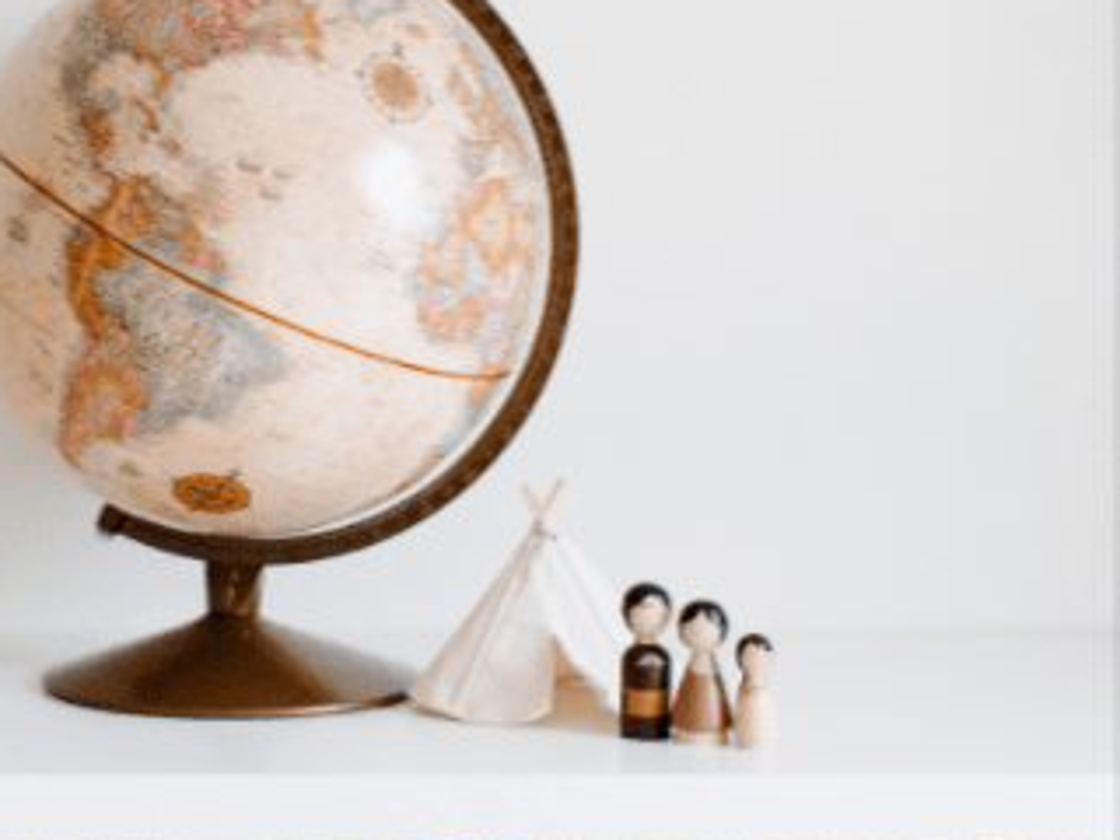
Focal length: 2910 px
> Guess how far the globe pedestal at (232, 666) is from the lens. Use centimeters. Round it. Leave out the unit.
152
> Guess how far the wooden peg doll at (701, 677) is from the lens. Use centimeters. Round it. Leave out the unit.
146
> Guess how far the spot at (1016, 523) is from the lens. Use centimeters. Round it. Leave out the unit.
182
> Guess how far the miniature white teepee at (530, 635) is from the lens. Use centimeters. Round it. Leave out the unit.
151
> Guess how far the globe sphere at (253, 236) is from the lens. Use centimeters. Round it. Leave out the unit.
139
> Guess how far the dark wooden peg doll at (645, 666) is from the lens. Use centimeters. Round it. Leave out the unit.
146
